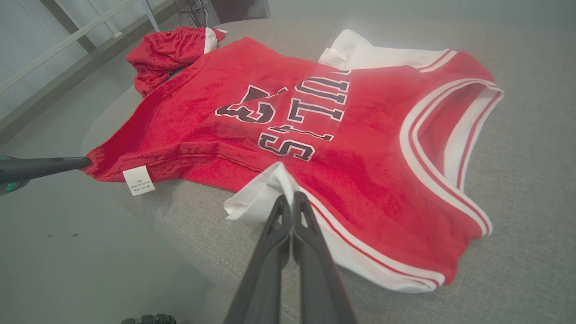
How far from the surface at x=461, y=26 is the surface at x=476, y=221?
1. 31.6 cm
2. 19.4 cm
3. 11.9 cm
1.
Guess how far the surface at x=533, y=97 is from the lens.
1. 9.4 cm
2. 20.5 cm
2.
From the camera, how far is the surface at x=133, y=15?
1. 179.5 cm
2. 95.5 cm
1.
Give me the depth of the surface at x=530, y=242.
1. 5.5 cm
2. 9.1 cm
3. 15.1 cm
3.
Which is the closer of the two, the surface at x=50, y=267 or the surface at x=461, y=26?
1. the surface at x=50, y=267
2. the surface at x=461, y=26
2.
